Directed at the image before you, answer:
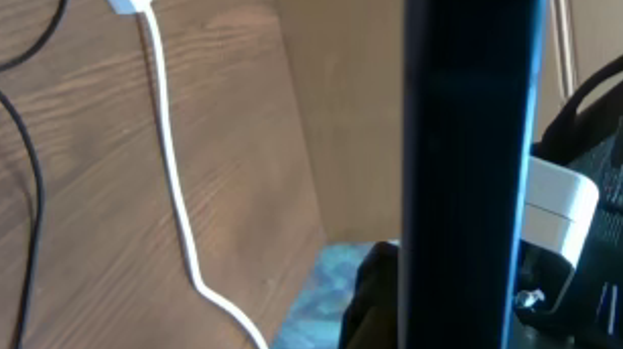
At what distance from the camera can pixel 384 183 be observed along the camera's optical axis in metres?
1.128

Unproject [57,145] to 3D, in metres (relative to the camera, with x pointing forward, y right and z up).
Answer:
(0.570, -0.202, 0.026)

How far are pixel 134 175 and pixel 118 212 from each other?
4.3 centimetres

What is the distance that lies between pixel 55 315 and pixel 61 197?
0.298ft

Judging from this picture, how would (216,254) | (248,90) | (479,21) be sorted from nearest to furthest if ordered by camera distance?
(479,21), (216,254), (248,90)

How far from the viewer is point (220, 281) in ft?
2.658

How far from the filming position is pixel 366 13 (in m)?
1.020

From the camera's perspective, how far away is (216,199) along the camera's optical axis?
818mm

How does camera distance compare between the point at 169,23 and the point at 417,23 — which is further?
the point at 169,23

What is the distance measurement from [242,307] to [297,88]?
394 millimetres

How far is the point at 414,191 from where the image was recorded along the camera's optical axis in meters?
0.055

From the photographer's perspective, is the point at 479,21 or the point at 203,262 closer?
the point at 479,21

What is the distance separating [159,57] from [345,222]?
1.841 ft

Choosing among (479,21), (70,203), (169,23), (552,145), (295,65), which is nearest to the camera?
(479,21)

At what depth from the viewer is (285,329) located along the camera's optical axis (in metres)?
1.070

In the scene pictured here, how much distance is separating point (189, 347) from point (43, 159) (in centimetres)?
28.0

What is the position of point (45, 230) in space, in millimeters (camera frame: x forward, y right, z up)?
(551, -201, -41)

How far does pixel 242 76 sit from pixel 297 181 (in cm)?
22.9

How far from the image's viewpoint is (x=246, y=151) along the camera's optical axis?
90.9 cm

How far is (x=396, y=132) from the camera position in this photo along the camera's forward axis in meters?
1.083

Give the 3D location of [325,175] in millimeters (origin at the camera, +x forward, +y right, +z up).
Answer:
(1152, 28, 0)

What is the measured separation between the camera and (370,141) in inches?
43.52

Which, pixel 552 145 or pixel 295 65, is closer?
pixel 552 145
